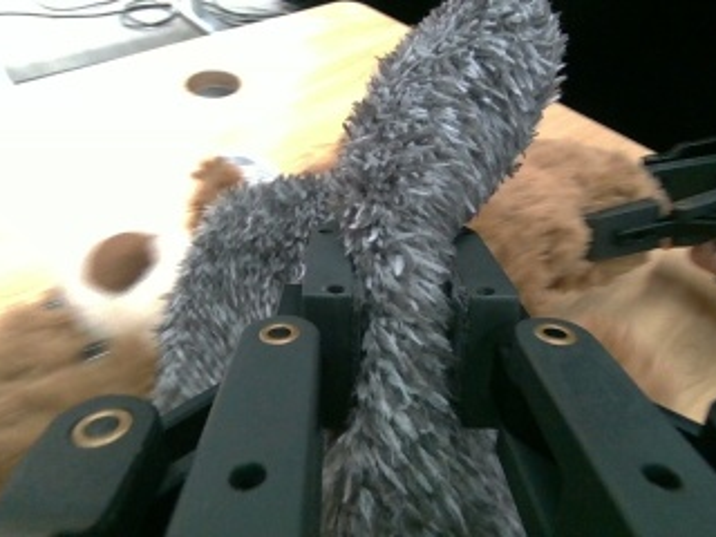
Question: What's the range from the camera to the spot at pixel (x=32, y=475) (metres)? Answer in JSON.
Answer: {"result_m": 0.05}

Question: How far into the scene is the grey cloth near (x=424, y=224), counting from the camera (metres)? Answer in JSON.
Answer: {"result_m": 0.10}

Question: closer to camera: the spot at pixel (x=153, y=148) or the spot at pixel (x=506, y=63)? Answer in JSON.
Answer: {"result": "spot at pixel (x=506, y=63)"}

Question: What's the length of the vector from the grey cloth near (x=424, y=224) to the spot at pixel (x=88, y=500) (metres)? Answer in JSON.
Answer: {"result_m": 0.07}

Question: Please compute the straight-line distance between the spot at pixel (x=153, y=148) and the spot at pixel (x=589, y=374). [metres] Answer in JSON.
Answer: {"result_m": 0.36}

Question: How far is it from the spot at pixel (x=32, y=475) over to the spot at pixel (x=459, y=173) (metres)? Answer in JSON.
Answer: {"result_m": 0.09}

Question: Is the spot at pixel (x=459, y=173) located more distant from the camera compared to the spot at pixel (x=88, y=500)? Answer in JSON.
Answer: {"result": true}

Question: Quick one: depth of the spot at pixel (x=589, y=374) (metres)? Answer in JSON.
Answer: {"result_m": 0.07}

